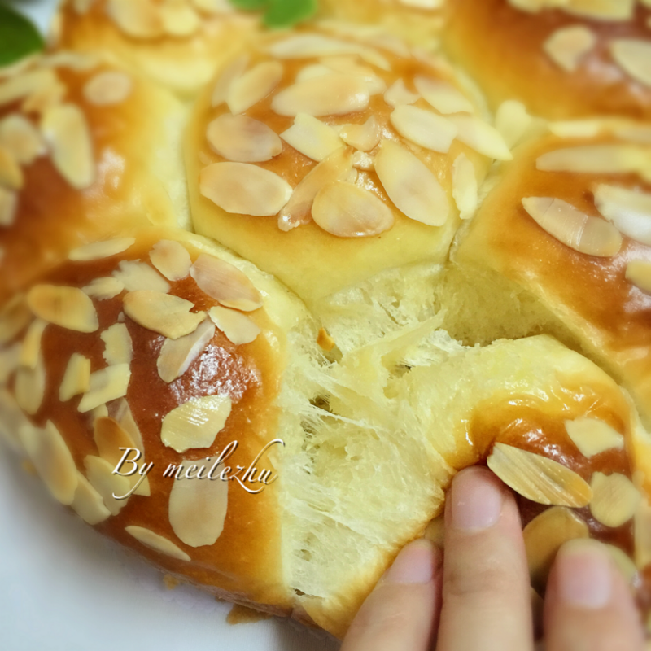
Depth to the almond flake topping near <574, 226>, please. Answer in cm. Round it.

17 cm.

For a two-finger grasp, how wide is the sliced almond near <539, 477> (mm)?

8 mm.

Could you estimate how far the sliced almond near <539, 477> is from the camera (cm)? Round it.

15 cm.

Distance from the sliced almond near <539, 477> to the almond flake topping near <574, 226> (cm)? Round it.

5 cm.

